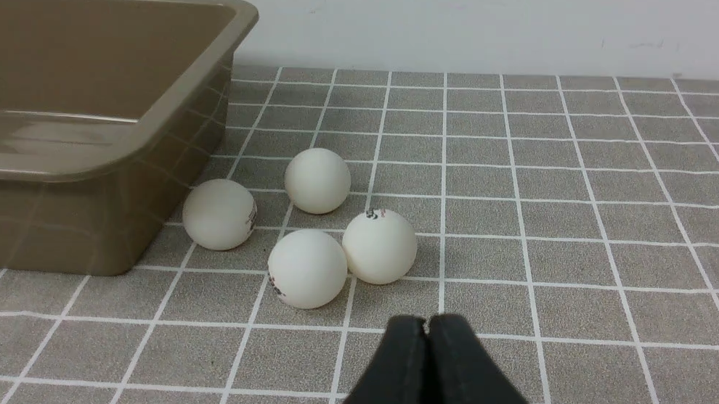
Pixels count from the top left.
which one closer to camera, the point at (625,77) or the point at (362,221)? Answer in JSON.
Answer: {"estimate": "point at (362,221)"}
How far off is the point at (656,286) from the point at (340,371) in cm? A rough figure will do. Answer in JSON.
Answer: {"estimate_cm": 18}
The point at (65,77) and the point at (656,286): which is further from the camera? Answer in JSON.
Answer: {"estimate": "point at (65,77)"}
